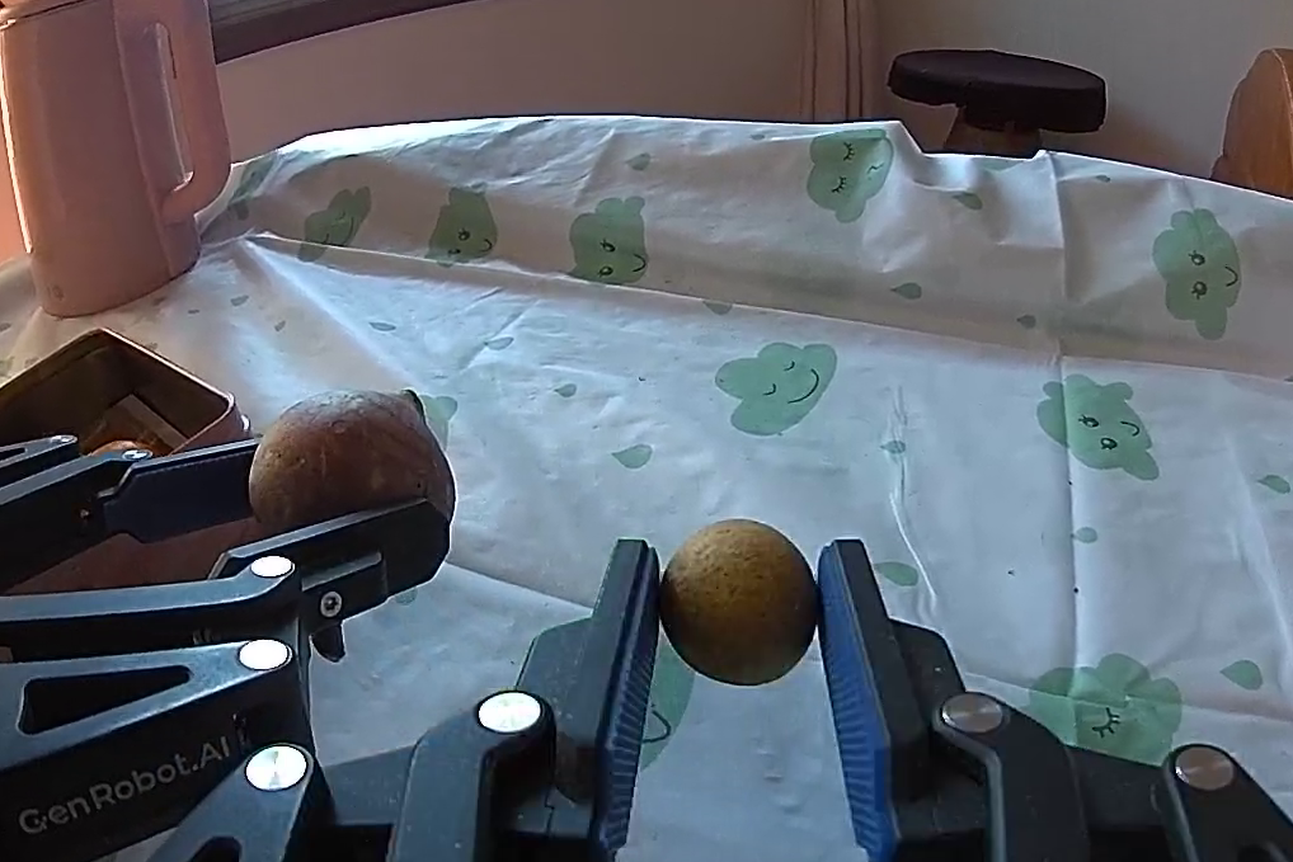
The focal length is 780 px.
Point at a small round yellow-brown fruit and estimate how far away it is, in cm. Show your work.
Position in the image: (738, 599)
Edge pixels: (739, 518), (739, 686)
Apparent size = 686 - 518 = 168 px
Real size ≈ 2.6 cm
Distance from the camera = focal length · real size / apparent size = 780 · 2.6 / 168 = 12.1 cm
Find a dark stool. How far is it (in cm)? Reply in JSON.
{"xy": [996, 92], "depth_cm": 178.4}
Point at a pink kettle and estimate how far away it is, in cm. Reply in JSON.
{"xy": [113, 149], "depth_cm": 36.4}
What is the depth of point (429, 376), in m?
0.306
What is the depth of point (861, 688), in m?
0.084
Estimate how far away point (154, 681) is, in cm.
7.6
